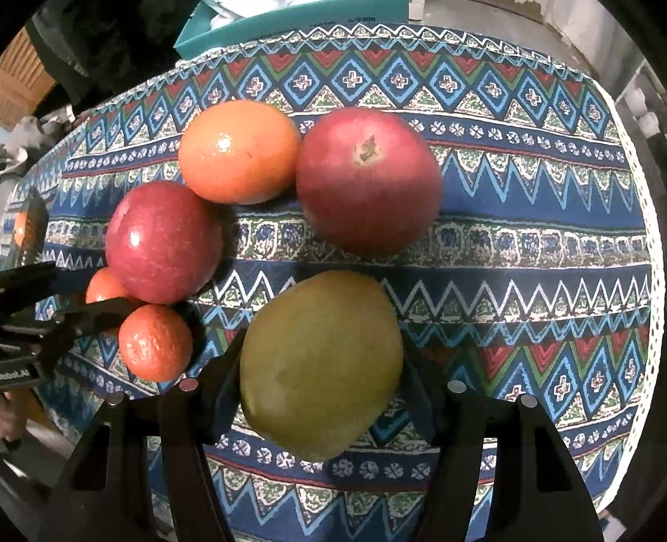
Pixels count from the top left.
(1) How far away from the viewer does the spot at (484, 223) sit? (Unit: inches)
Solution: around 5 inches
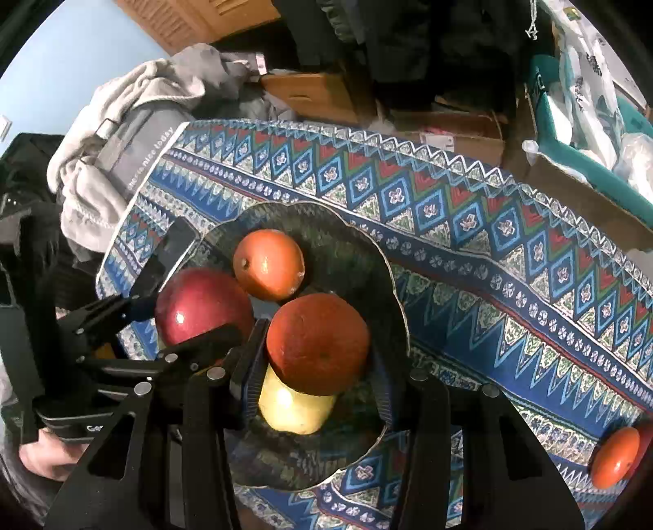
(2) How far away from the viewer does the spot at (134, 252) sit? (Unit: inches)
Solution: around 14 inches
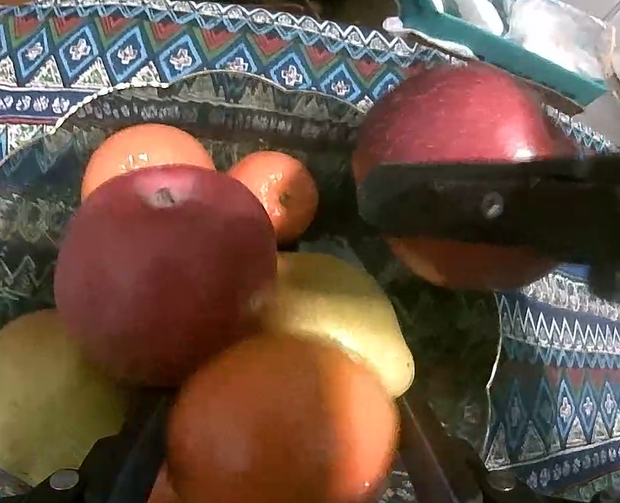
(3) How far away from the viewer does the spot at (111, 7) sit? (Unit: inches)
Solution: around 9 inches
